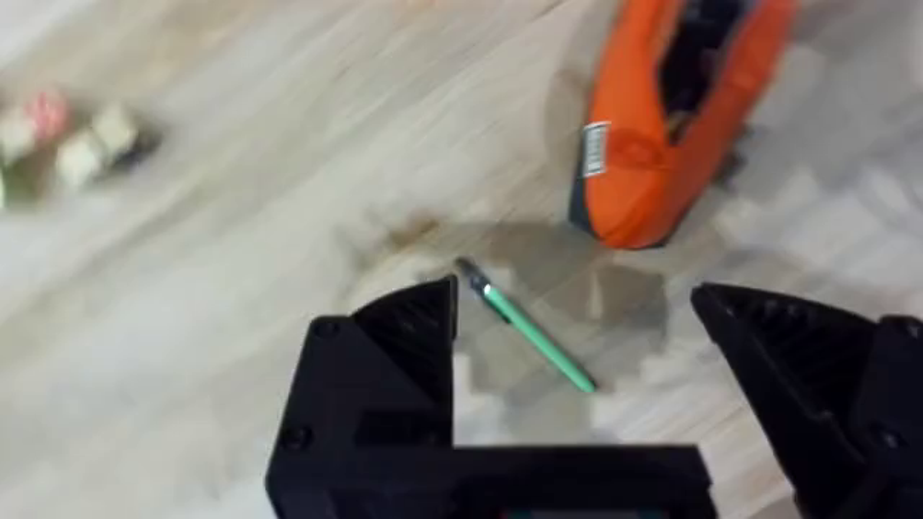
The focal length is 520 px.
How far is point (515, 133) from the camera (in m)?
0.42
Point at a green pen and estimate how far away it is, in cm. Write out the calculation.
Pixel: (492, 296)
Edges: (456, 260), (590, 391)
Size in pixels = √((590 - 456)² + (391 - 260)²) = 187 px
Actual size ≈ 14.3 cm
Distance from the camera = focal length · actual size / size in pixels = 520 · 14.3 / 187 = 39.8 cm
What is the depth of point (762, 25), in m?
0.34
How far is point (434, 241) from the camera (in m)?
0.42
